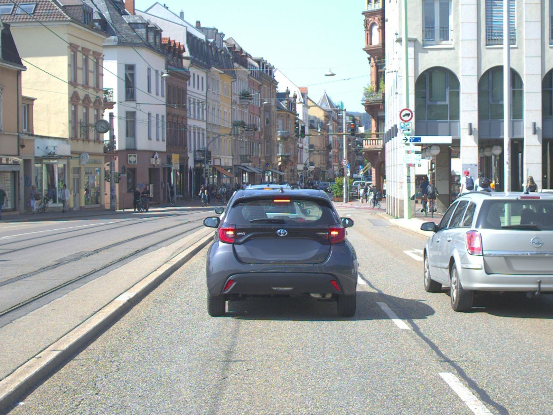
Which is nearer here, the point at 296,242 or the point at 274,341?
the point at 274,341

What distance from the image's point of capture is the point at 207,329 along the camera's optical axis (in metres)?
12.7

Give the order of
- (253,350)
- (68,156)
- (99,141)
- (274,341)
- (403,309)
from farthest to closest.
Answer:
(99,141), (68,156), (403,309), (274,341), (253,350)

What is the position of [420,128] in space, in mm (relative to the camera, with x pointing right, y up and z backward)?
(6079, 3311, -50082)

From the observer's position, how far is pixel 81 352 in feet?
34.4

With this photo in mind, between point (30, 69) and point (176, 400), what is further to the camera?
point (30, 69)

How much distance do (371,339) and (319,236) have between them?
1.76m

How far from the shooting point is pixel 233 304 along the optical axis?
13.4 meters

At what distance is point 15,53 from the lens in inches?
2533

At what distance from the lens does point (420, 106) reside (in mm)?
53554

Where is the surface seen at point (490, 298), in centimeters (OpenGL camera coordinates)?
(253, -106, -1397)

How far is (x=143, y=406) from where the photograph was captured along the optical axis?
26.9 ft

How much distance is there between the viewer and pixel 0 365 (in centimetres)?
954

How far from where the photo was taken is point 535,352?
1111 cm

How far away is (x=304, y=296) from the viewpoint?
532 inches

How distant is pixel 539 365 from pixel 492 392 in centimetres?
145

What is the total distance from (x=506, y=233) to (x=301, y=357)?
3734mm

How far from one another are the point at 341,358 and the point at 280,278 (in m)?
2.73

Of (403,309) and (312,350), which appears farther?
(403,309)

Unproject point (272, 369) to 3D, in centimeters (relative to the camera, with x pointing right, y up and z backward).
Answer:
(-3, -133, -983)

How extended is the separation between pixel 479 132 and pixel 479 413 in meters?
46.3

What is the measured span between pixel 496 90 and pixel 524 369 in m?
45.1

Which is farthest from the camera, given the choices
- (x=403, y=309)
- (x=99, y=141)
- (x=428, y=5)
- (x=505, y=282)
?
(x=99, y=141)
